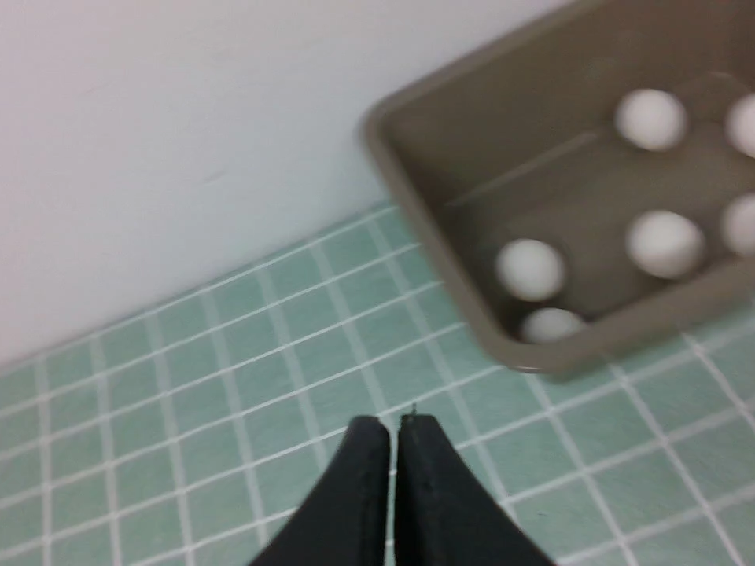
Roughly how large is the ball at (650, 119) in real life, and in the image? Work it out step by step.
True size ≈ 4.8 cm
Edge pixels: (616, 111), (687, 128)
Apparent size = sqrt((687 - 616)^2 + (128 - 111)^2) = 73 px
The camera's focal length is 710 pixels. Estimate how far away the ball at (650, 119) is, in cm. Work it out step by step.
Distance from the camera = focal length * true size / apparent size = 710 * 4.8 / 73 = 46.7 cm
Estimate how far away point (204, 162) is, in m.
0.463
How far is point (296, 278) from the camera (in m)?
0.526
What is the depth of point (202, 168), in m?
0.467
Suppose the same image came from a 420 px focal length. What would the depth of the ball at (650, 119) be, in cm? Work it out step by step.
Distance from the camera = focal length * true size / apparent size = 420 * 4.8 / 73 = 27.6 cm
